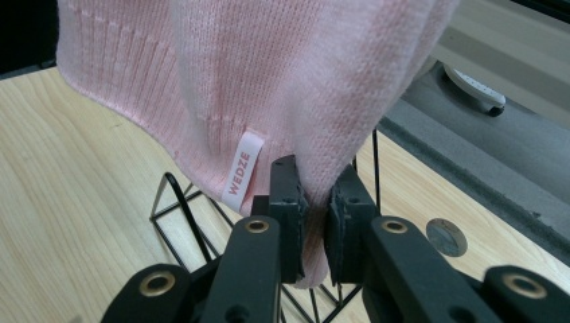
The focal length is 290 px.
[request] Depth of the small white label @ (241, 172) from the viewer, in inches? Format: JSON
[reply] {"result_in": 6}
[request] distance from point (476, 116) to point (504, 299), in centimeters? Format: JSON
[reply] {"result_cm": 179}
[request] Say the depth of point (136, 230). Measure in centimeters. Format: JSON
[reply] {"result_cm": 30}
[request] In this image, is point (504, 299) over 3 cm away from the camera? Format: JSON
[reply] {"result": true}
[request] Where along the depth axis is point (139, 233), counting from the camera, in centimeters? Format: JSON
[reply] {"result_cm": 30}
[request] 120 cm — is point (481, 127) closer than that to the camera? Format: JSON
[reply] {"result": false}
